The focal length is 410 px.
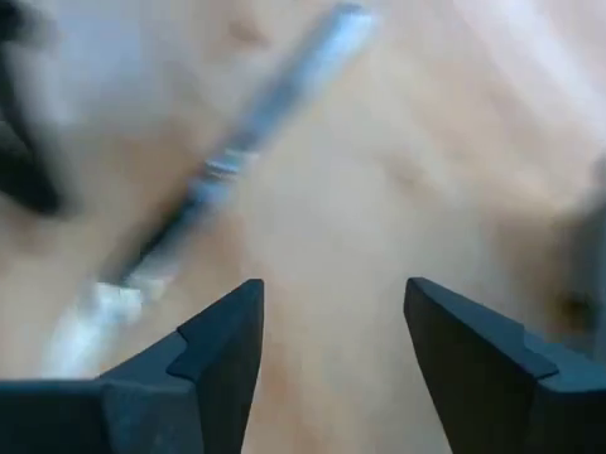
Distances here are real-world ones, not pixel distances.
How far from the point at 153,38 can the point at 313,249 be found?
0.14 metres

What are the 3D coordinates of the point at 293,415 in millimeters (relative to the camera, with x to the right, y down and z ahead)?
(-4, 74, 160)

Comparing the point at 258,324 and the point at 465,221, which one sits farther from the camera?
the point at 465,221

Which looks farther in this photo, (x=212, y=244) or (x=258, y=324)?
(x=212, y=244)

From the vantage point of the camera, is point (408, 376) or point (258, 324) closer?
point (258, 324)

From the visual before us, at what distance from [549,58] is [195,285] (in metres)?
0.20

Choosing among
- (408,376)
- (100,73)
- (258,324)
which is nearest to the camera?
(258,324)

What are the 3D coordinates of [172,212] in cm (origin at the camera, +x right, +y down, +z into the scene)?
(-5.8, -0.6, 18.2)

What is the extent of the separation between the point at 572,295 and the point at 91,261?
20.7 cm

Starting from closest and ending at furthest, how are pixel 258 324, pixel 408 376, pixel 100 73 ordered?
1. pixel 258 324
2. pixel 408 376
3. pixel 100 73

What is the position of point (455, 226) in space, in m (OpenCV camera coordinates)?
(0.067, 0.000, 0.181)

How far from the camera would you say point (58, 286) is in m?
0.17

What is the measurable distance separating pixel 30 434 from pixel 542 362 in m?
0.07

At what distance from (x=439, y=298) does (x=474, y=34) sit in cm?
17.4

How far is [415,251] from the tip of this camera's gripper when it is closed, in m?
0.08

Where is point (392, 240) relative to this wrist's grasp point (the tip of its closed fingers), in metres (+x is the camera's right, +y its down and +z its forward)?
(0.029, -0.013, 0.070)

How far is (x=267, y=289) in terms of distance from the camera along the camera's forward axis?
0.569 ft

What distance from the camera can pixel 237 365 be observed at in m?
0.07

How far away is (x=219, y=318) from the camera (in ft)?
0.25

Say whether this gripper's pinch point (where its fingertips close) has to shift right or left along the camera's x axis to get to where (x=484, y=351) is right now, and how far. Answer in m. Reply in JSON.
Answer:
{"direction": "right", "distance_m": 0.021}

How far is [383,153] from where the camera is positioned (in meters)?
0.19

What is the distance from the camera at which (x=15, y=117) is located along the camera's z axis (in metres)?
0.14

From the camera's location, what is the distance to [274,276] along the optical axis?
0.573 feet

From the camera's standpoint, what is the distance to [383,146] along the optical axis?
0.19 m

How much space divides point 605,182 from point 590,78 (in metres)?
0.06

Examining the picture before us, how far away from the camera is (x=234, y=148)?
0.19 metres

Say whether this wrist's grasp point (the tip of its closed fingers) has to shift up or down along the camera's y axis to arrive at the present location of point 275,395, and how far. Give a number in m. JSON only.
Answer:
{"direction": "down", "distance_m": 0.048}
